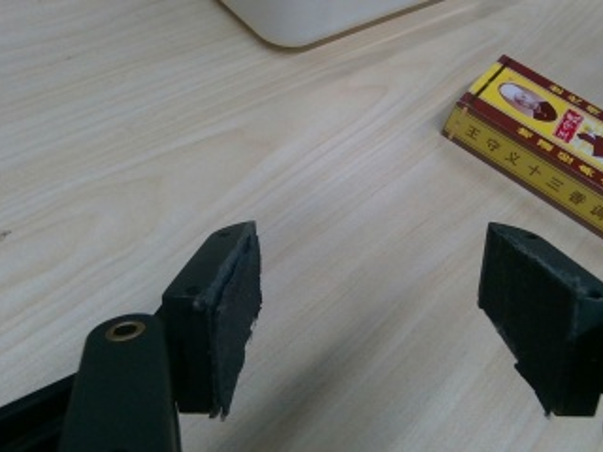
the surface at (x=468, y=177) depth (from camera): 19.7cm
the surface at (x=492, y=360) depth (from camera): 14.9cm
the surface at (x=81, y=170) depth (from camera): 17.7cm
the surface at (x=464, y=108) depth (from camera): 19.2cm
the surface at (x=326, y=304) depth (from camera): 15.5cm
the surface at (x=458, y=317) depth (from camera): 15.7cm
